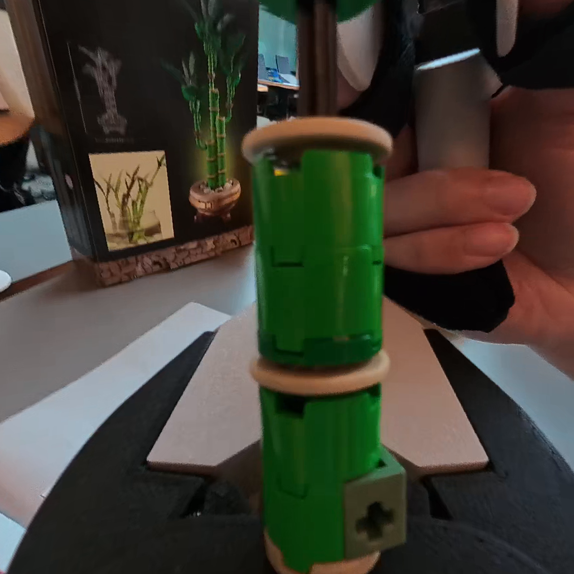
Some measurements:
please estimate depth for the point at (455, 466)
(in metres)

0.060 m from the camera.

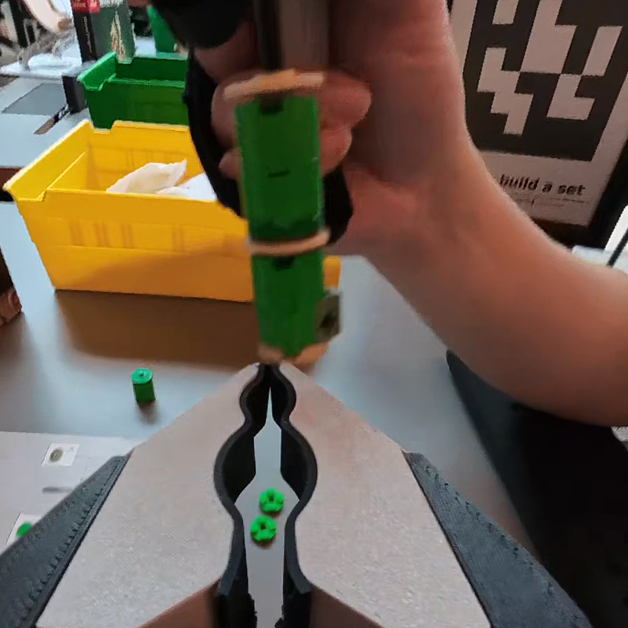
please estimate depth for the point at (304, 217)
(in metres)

0.104 m from the camera.

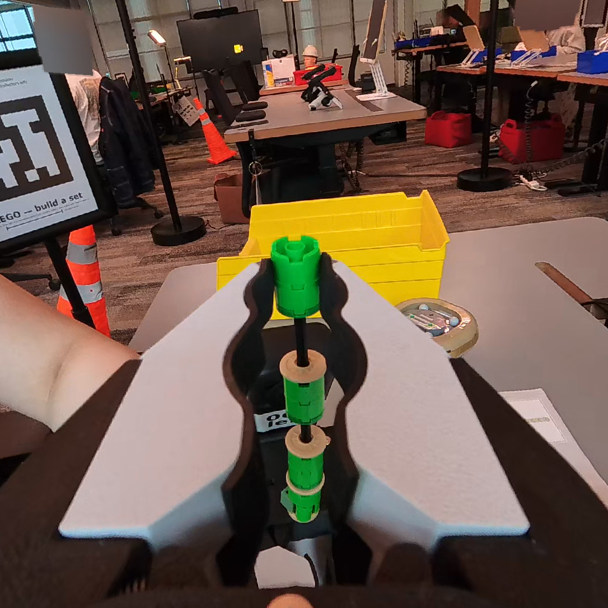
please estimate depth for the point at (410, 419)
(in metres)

0.081 m from the camera.

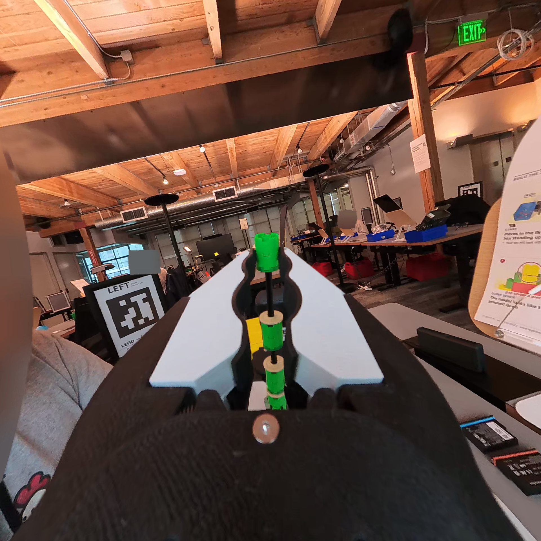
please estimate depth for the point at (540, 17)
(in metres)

2.946 m from the camera.

